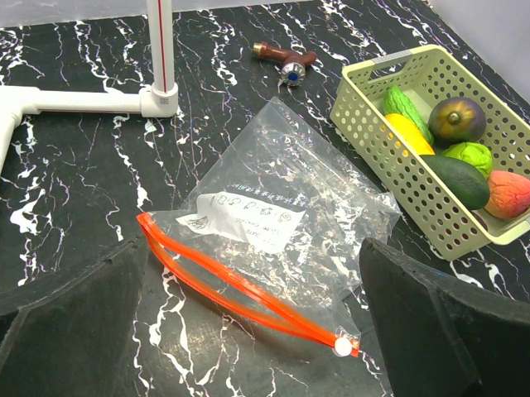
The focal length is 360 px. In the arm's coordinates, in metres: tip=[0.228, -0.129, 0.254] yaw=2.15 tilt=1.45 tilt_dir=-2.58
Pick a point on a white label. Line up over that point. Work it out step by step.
White label: at (248, 222)
Where the gripper would land: (211, 351)
Error right in the picture ~ 0.021 m
Error up in the picture ~ 0.098 m
Picture right, in the arm's axes = (cos(yaw), sin(yaw)) = (cos(2.15), sin(2.15)) = (-0.547, 0.837)
Picture up, in the arm's axes = (-sin(yaw), cos(yaw)) = (-0.837, -0.547)
Move = error right * picture right + error up * picture up = 0.021 * (-0.547, 0.837) + 0.098 * (-0.837, -0.547) = (-0.094, -0.036) m
Goal = tip + move = (0.228, -0.129) + (-0.094, -0.036) = (0.134, -0.165) m
Distance to move = sqrt((-0.094)**2 + (-0.036)**2) = 0.101 m
Lined up to begin with (within 0.02 m)? 0.101 >= 0.02, so no
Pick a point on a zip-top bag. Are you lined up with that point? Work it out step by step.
Zip-top bag: at (286, 198)
Where the gripper would land: (211, 351)
Error right in the picture ~ 0.057 m
Error up in the picture ~ 0.128 m
Picture right, in the arm's axes = (cos(yaw), sin(yaw)) = (cos(2.15), sin(2.15)) = (-0.547, 0.837)
Picture up, in the arm's axes = (-sin(yaw), cos(yaw)) = (-0.837, -0.547)
Move = error right * picture right + error up * picture up = 0.057 * (-0.547, 0.837) + 0.128 * (-0.837, -0.547) = (-0.138, -0.022) m
Goal = tip + move = (0.228, -0.129) + (-0.138, -0.022) = (0.090, -0.151) m
Distance to move = sqrt((-0.138)**2 + (-0.022)**2) = 0.140 m
Lined up (within 0.02 m)? 0.140 >= 0.02, so no
